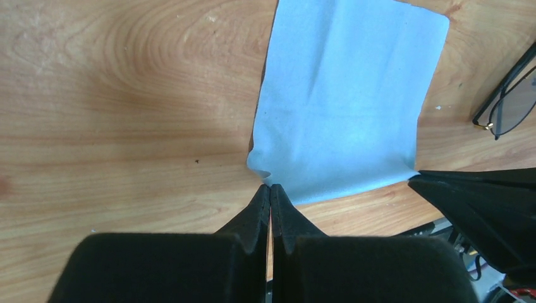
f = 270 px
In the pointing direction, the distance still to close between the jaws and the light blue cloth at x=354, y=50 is 64 millimetres.
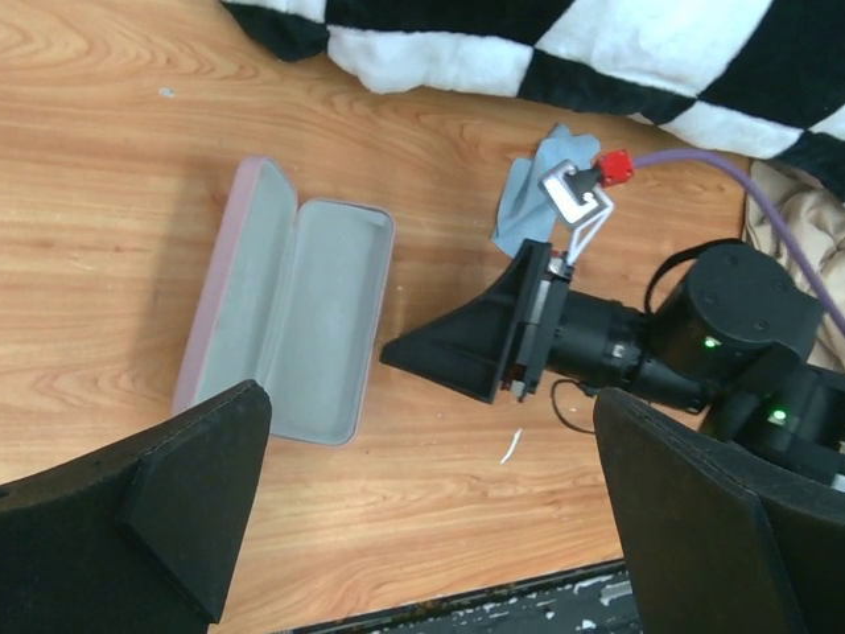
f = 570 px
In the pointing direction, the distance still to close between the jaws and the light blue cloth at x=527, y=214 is 304 millimetres.
